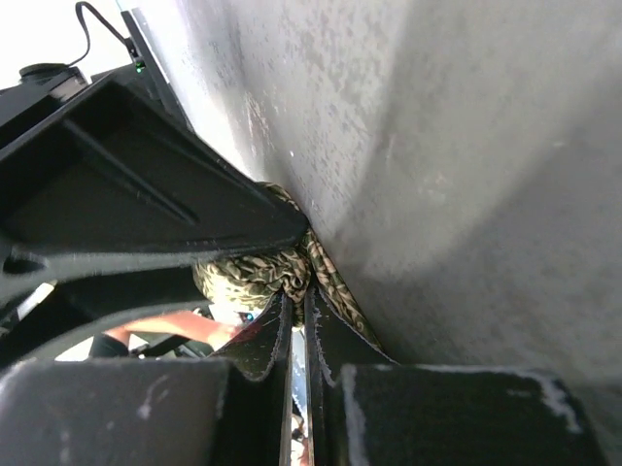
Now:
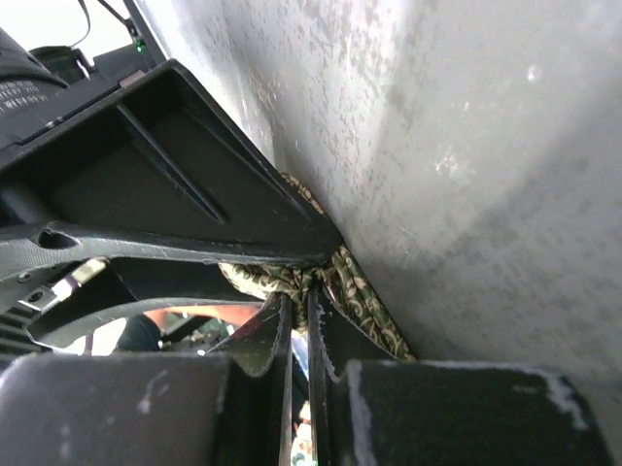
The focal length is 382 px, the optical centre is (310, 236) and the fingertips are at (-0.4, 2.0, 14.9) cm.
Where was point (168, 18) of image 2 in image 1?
[169, 41]
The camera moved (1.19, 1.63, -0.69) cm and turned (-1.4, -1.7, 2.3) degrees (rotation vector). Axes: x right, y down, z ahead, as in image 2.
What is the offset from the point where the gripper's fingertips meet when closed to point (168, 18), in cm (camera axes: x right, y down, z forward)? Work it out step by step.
Same point in image 1: (169, 41)
Lens distortion: small
Without the rotation = (169, 41) rotated by (1.4, 1.7, -2.3) degrees = (172, 37)
Disparity in y = 37 - 18 = 19 px
Pixels from centre = 37 - 236 = -199 px
Depth = (focal length · move down - pixels from centre · move ahead) / disparity = (382 · 1.63 - (-199) · (-0.69)) / 19 = (622.66 - 137.31) / 19 = 485.35 / 19 = 25.5 cm
Right of the camera ≈ -9.7 cm
Down from the camera ≈ -14.7 cm
Offset = (right, down, depth) - fingertips = (-9.7, -14.7, 25.5) - (-0.4, 2.0, 14.9) = (-9.3, -16.7, 10.6) cm
Is that point where the fingertips would close? no
